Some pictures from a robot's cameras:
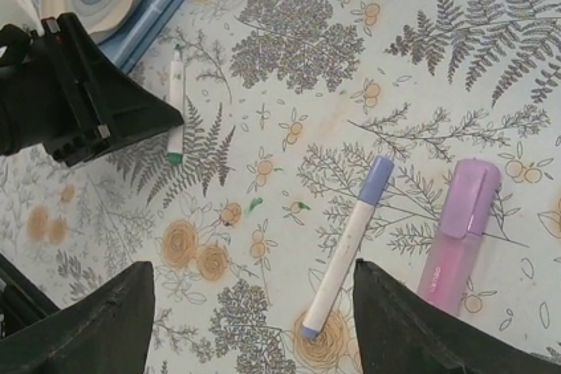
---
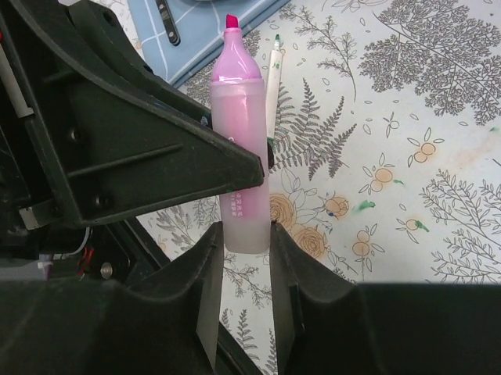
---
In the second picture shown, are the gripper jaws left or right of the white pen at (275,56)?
Left.

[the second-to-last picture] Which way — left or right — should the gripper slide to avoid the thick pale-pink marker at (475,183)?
Left.

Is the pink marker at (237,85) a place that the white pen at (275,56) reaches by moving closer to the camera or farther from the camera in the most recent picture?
Closer.

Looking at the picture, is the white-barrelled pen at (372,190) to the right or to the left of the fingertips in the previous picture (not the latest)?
Right.

